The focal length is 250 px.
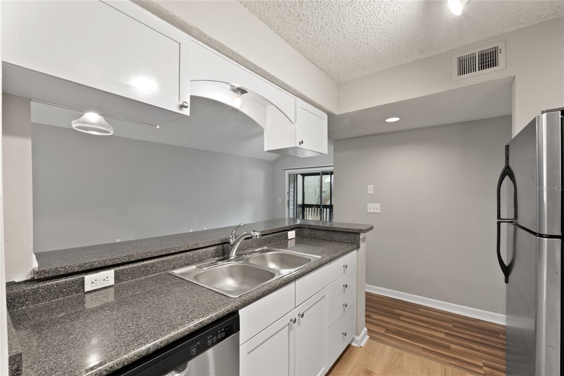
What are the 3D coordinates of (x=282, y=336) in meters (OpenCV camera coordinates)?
(0.00, 0.77, 1.32)

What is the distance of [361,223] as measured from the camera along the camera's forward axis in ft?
11.0

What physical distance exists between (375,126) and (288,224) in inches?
60.5

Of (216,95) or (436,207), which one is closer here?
(216,95)

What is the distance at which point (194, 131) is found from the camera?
4.97 metres

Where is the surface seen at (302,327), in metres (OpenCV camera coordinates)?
(0.12, 0.81, 1.48)

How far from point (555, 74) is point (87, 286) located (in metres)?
2.81

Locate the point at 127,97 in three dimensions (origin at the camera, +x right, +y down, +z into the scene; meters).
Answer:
(-0.62, -0.37, 1.03)

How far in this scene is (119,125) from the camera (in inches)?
167

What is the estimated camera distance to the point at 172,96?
1.18 metres

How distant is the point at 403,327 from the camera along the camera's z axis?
8.03 feet

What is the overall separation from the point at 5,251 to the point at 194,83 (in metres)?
1.06

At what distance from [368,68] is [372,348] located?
7.83 ft

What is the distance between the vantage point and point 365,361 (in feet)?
6.53

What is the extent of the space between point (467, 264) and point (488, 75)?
1929mm

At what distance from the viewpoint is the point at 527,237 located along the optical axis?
113cm

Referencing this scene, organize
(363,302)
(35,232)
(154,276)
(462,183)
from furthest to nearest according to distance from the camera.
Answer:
(35,232), (462,183), (363,302), (154,276)

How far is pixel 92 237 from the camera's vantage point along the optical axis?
4.15 meters

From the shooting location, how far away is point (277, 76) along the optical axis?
1.79 m

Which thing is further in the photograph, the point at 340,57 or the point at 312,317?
the point at 340,57

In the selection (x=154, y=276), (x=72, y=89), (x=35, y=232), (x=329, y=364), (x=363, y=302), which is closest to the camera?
(x=72, y=89)

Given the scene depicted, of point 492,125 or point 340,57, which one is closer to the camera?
point 340,57

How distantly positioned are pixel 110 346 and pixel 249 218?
20.6 ft
